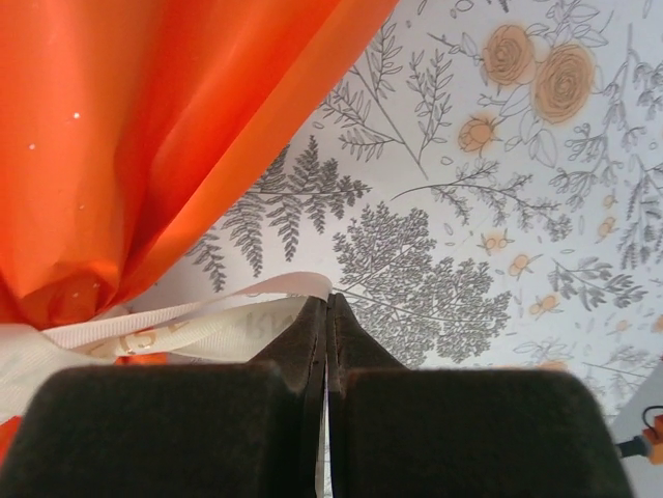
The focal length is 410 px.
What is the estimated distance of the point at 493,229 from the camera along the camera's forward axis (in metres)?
0.239

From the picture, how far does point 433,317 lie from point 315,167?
123mm

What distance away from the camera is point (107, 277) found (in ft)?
0.460

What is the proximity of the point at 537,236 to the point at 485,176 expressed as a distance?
0.061m

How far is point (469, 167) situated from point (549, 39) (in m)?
0.073

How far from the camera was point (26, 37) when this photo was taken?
105 mm

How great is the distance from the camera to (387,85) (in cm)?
18.7

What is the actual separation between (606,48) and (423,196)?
0.414 ft

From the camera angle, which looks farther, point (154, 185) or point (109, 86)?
point (154, 185)

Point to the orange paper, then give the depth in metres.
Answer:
(155, 135), 0.143 metres

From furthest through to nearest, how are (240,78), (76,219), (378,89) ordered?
1. (378,89)
2. (240,78)
3. (76,219)

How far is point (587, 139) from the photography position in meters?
0.235

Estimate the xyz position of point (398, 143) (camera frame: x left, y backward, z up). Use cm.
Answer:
(-3.2, -19.9, 5.1)

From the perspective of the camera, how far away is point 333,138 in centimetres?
18.8

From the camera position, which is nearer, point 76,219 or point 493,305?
point 76,219

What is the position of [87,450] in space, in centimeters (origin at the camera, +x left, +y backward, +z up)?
(1.9, -3.1, -1.5)

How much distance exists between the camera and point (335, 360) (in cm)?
8.5

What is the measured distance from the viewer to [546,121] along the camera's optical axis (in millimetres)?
221
